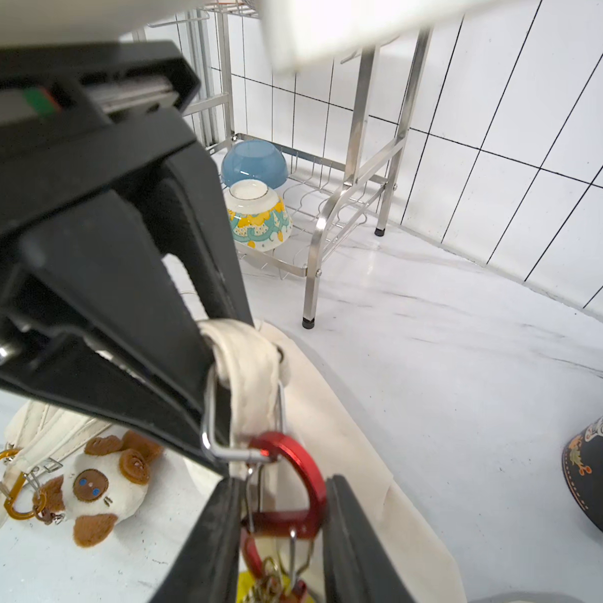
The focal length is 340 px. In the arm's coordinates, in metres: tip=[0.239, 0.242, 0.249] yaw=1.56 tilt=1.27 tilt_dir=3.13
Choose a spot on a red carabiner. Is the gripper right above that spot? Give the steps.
Red carabiner: at (276, 524)
Spot straight below the gripper: (283, 493)
Error right in the picture ≈ -0.002 m
Error up in the picture ≈ -0.009 m
Picture right, in the arm's axes = (cos(yaw), sin(yaw)) = (cos(1.56), sin(1.56)) = (0.011, 1.000)
Picture up, in the arm's axes = (-sin(yaw), cos(yaw)) = (-1.000, 0.011)
Move = error right × picture right + error up × picture up = -0.002 × (0.011, 1.000) + (-0.009) × (-1.000, 0.011) = (0.009, -0.002) m
Goal = tip + move = (0.239, 0.242) + (0.009, -0.002) = (0.248, 0.240) m
Length of the move = √(0.009² + (-0.002)²) = 0.009 m
Lined up (within 0.02 m)? 0.009 < 0.02, so yes
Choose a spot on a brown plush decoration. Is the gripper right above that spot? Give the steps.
Brown plush decoration: at (92, 526)
Spot straight below the gripper: (283, 493)
Error right in the picture ≈ -0.142 m
Error up in the picture ≈ 0.041 m (measured parallel to the ground, though from here the point appears below the landing spot)
Picture right, in the arm's axes = (cos(yaw), sin(yaw)) = (cos(1.56), sin(1.56)) = (0.011, 1.000)
Picture up, in the arm's axes = (-sin(yaw), cos(yaw)) = (-1.000, 0.011)
Move = error right × picture right + error up × picture up = -0.142 × (0.011, 1.000) + 0.041 × (-1.000, 0.011) = (-0.043, -0.142) m
Goal = tip + move = (0.239, 0.242) + (-0.043, -0.142) = (0.196, 0.100) m
Length of the move = √((-0.043)² + (-0.142)²) = 0.148 m
Lined up (within 0.02 m)? 0.148 ≥ 0.02, so no
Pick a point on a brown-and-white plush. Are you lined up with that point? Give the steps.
Brown-and-white plush: at (109, 476)
Spot straight below the gripper: (283, 493)
Error right in the picture ≈ -0.136 m
Error up in the picture ≈ 0.071 m
Picture right, in the arm's axes = (cos(yaw), sin(yaw)) = (cos(1.56), sin(1.56)) = (0.011, 1.000)
Picture up, in the arm's axes = (-sin(yaw), cos(yaw)) = (-1.000, 0.011)
Move = error right × picture right + error up × picture up = -0.136 × (0.011, 1.000) + 0.071 × (-1.000, 0.011) = (-0.072, -0.135) m
Goal = tip + move = (0.239, 0.242) + (-0.072, -0.135) = (0.167, 0.107) m
Length of the move = √((-0.072)² + (-0.135)²) = 0.153 m
Lined up (within 0.02 m)? 0.153 ≥ 0.02, so no
